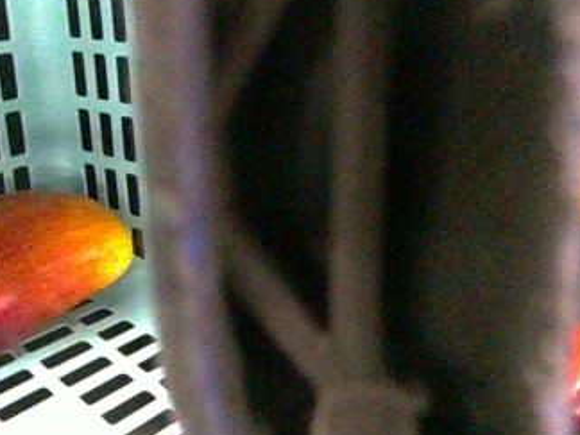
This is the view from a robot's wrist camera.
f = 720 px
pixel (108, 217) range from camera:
299 mm
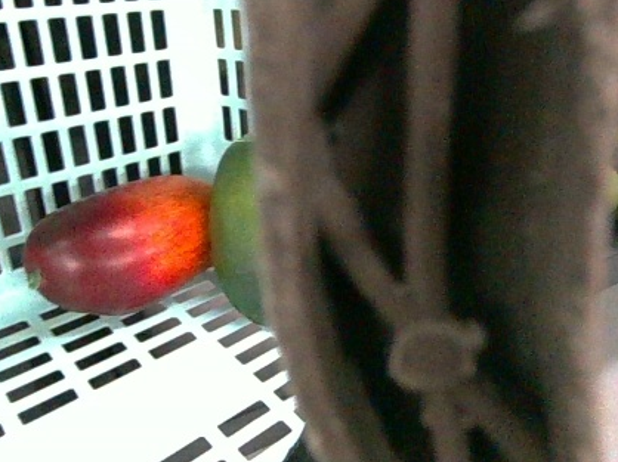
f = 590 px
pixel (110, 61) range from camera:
298 mm
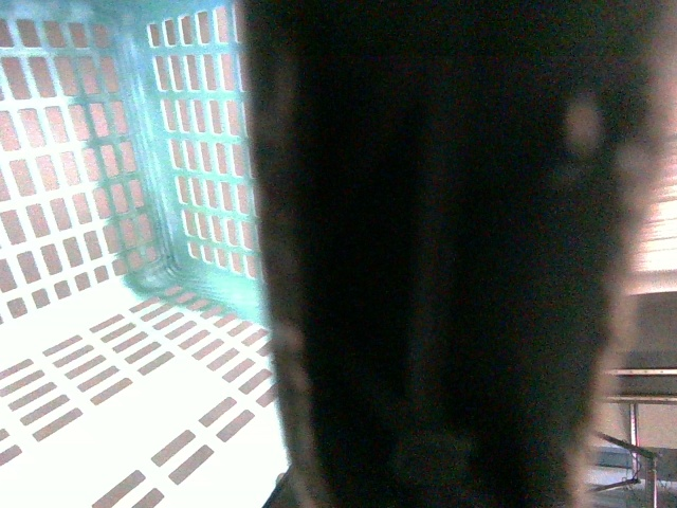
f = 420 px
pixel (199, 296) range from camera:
324 mm
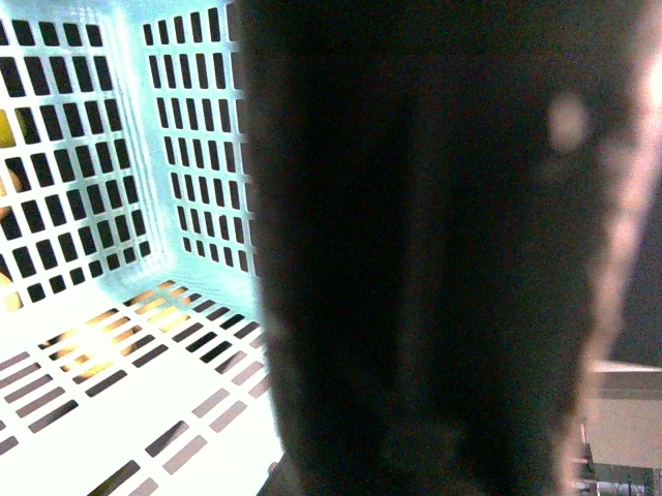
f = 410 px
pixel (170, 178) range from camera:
300 mm
